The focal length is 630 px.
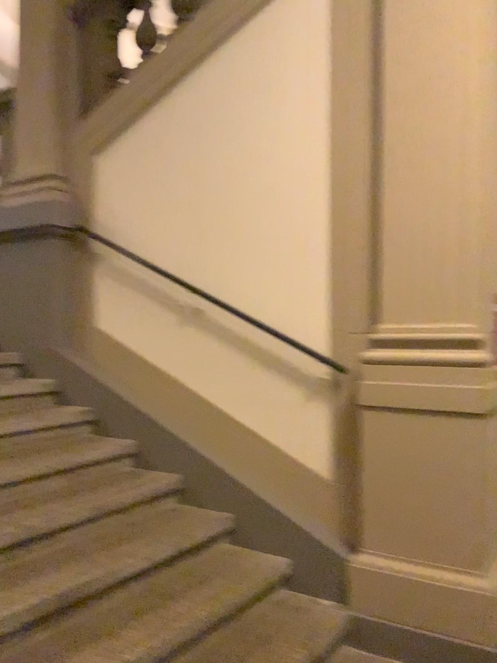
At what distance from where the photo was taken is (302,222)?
3.09 metres

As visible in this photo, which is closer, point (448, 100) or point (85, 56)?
point (448, 100)

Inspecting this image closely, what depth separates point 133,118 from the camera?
3.71 metres

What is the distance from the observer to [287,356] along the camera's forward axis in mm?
3141

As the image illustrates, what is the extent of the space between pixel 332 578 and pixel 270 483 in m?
0.53

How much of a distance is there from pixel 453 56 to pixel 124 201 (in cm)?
199

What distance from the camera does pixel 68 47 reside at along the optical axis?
3.99m

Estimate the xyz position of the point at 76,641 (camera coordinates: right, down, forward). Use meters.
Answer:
(-0.58, 1.04, 2.12)

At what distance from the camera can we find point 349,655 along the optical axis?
8.41 ft

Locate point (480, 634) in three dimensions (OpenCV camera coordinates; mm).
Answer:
(915, 1196, 2501)

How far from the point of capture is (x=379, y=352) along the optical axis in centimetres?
271

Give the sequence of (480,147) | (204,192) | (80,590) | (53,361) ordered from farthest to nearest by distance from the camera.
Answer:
(53,361), (204,192), (480,147), (80,590)

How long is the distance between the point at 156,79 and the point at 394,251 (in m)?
1.77

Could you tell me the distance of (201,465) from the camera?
329 centimetres

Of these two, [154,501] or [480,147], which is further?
[154,501]

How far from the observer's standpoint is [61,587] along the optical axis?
7.59 ft

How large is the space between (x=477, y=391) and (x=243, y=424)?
1259 millimetres

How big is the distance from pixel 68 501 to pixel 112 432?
729 mm

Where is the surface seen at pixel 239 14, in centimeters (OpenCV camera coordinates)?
(-4, -162, 323)

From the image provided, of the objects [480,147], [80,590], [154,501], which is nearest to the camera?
[80,590]

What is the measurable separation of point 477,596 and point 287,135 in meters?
2.21

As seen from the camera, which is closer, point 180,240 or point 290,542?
point 290,542

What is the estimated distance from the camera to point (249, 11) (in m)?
3.21
